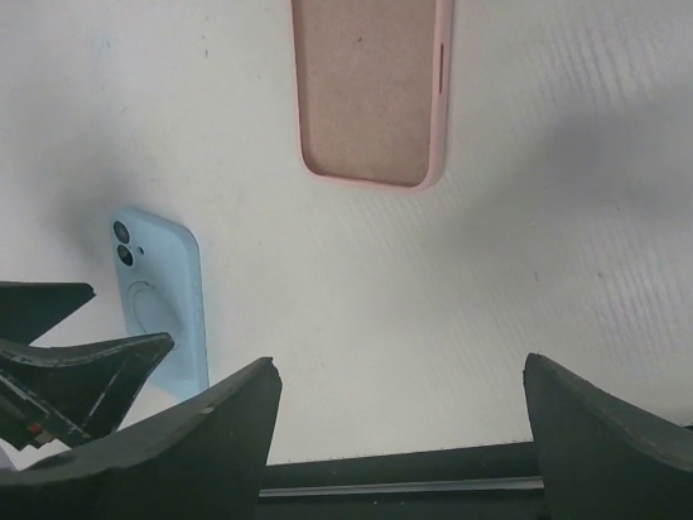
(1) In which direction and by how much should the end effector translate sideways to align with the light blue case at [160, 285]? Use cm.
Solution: Left 17 cm
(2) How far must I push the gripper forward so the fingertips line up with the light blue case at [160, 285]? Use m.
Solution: Roughly 0.15 m
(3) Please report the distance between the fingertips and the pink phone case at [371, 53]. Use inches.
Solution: Roughly 6 in
